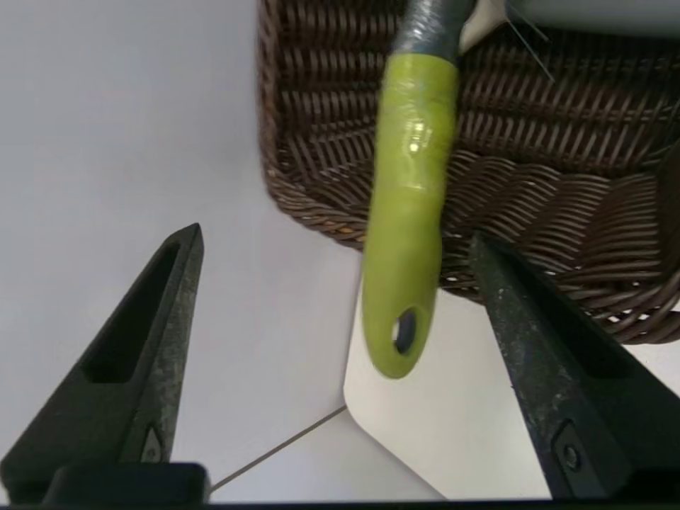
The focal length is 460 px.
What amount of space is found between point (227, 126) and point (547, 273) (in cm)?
17.0

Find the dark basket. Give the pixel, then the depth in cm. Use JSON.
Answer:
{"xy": [561, 178], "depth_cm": 22.3}

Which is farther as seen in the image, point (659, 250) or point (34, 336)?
point (34, 336)

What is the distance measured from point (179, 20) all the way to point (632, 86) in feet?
0.656

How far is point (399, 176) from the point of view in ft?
0.594

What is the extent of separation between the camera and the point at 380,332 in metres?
0.187

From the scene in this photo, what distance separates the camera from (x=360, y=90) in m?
0.251

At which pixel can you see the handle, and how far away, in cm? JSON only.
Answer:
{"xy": [409, 213], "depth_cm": 18.0}

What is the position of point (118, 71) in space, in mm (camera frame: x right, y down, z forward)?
(-96, -80, 191)

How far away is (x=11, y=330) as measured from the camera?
0.669 ft

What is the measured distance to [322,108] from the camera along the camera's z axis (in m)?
0.243

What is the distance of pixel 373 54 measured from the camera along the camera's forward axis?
0.810 ft

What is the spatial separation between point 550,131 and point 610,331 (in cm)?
11.9

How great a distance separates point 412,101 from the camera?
0.181 m

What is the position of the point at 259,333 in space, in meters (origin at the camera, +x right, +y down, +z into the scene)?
(-0.056, 0.055, 0.314)

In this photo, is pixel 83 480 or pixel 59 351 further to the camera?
pixel 59 351

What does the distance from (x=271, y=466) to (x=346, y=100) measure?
0.276 meters

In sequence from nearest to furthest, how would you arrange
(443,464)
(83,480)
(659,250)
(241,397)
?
(83,480) → (659,250) → (241,397) → (443,464)

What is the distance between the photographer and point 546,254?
0.173 metres
